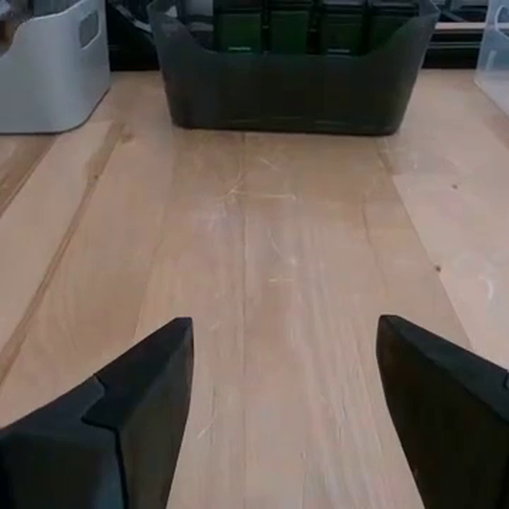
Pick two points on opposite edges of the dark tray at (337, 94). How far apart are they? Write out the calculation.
Physical size ~ 17.9 cm
Opposite edges: (161, 67), (419, 67)
Size in the image = 419 - 161 = 258 px
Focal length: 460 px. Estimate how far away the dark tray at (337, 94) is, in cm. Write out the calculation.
Depth = focal length * physical size / size in the image = 460 * 17.9 / 258 = 31.9 cm
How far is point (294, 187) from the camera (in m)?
0.285
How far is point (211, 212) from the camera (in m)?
0.264
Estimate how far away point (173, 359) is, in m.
0.084
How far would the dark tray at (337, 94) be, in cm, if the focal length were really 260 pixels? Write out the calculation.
Depth = focal length * physical size / size in the image = 260 * 17.9 / 258 = 18.0 cm
